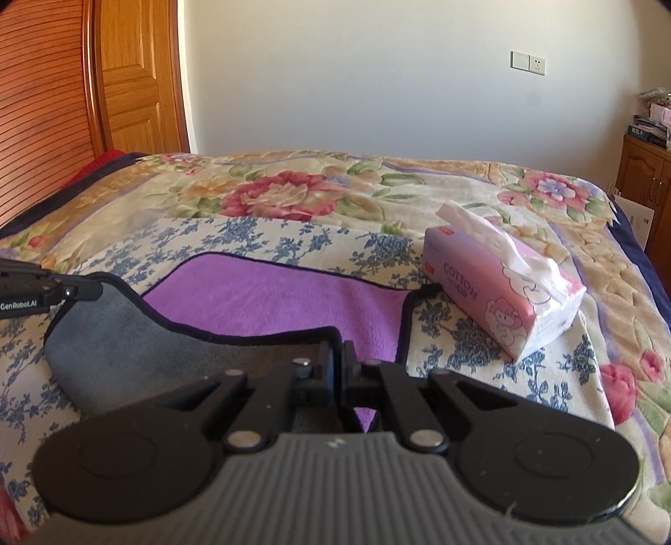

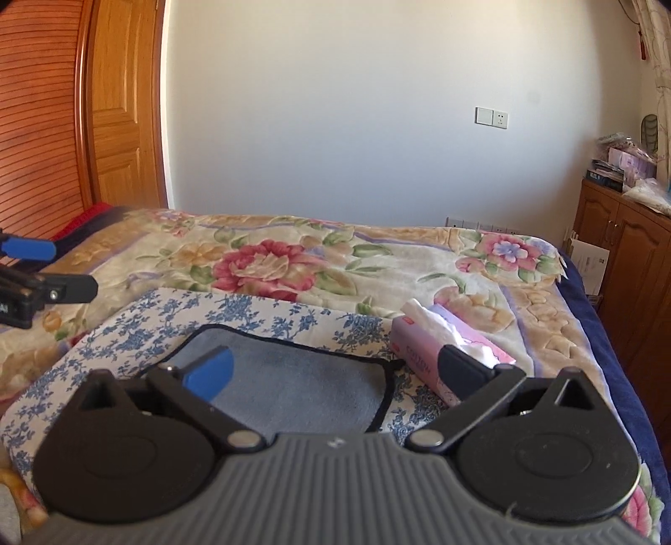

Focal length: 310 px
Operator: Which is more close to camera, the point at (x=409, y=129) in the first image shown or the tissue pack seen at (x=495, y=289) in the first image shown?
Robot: The tissue pack seen at (x=495, y=289) in the first image shown
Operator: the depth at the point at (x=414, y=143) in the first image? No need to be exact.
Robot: About 139 centimetres
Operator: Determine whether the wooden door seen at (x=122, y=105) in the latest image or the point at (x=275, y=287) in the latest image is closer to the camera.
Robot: The point at (x=275, y=287) in the latest image
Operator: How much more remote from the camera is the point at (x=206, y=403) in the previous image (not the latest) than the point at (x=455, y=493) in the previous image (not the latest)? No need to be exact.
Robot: About 3 centimetres
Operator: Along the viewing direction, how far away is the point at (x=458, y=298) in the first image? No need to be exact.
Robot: About 28 centimetres
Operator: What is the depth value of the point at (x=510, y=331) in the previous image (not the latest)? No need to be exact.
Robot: About 22 centimetres
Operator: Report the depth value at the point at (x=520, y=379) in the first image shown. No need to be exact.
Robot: About 21 centimetres
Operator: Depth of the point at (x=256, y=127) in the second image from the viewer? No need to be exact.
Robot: About 155 centimetres
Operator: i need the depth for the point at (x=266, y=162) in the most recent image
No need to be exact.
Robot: About 163 centimetres
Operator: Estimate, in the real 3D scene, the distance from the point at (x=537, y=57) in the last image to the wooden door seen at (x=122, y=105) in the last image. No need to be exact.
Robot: About 225 centimetres
